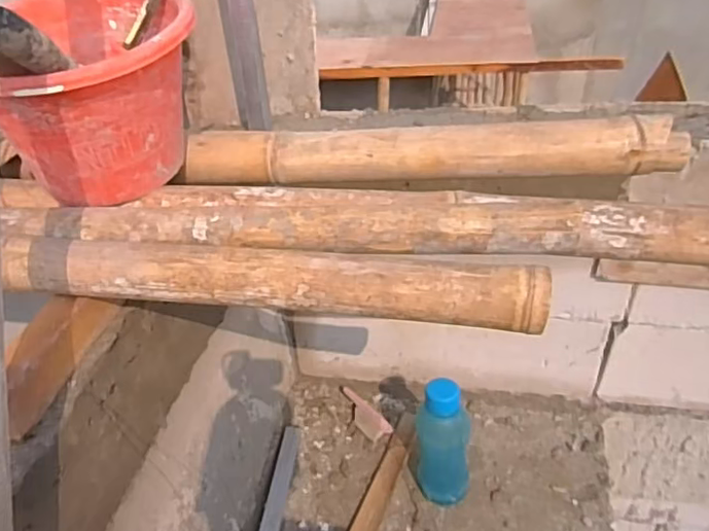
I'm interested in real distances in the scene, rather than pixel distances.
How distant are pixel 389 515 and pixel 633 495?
60.2 cm

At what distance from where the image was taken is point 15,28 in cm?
42.9

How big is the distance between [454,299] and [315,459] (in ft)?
2.476

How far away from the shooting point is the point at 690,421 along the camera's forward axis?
119.6 centimetres

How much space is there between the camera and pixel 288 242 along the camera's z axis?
0.559 m

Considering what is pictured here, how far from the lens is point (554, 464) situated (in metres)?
1.127

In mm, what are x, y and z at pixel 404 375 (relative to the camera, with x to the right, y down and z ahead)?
(98, 226, 1251)

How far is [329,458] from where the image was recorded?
3.768 ft

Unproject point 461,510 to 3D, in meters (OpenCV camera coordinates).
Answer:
(0.181, 0.425, 1.051)

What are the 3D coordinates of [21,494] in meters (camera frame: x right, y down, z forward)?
(-0.273, 0.187, 0.461)

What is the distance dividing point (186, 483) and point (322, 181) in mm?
430

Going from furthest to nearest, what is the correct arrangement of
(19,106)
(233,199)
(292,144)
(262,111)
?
1. (262,111)
2. (292,144)
3. (233,199)
4. (19,106)

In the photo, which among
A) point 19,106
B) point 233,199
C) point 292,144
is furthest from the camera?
point 292,144

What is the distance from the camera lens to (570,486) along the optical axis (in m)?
1.089

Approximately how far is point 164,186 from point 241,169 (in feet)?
0.326

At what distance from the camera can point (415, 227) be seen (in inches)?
21.32

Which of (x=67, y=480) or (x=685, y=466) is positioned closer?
(x=67, y=480)

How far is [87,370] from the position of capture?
55.6 centimetres

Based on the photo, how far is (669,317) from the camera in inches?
42.44

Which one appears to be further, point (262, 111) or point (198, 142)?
point (262, 111)

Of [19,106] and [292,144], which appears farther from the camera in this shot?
[292,144]

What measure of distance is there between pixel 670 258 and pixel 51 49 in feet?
1.818

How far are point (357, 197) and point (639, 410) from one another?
0.872 metres
